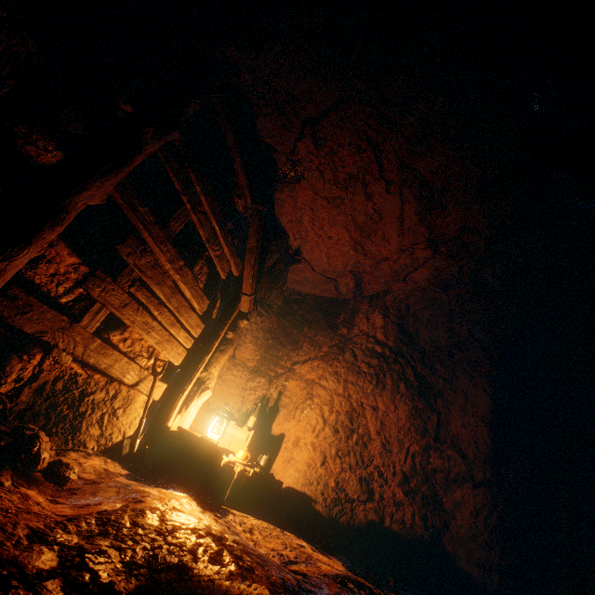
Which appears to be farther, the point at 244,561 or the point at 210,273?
the point at 210,273

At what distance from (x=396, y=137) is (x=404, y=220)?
49.9 inches

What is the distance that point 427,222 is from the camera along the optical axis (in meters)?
4.42

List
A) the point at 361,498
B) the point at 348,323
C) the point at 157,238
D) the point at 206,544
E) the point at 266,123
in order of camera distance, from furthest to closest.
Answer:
the point at 348,323, the point at 361,498, the point at 266,123, the point at 157,238, the point at 206,544

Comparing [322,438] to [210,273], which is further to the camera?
[322,438]

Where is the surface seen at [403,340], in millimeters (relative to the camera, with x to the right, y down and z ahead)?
(2228, 913, 6281)

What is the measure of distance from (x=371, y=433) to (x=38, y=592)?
5195mm

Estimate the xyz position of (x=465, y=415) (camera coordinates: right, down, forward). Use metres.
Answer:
(3.11, 2.18, 5.51)

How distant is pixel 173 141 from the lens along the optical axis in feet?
10.6

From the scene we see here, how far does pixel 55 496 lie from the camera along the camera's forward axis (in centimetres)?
211

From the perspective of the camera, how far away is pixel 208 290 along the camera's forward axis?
5.06 meters

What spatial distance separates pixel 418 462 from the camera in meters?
5.39

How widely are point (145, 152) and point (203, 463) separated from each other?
12.4ft

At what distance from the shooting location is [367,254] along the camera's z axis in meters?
5.57

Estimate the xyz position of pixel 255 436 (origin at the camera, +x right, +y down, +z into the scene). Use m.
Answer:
(-0.74, 2.44, 5.21)

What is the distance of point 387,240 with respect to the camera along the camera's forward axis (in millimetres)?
5074

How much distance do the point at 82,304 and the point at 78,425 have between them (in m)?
1.32

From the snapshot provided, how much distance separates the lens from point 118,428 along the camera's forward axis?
356cm

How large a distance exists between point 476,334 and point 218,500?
17.0ft

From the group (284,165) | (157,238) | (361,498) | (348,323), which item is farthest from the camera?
(348,323)

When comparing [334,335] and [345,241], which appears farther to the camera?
[334,335]

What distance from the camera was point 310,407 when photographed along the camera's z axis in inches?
231

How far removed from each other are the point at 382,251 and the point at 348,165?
68.8 inches
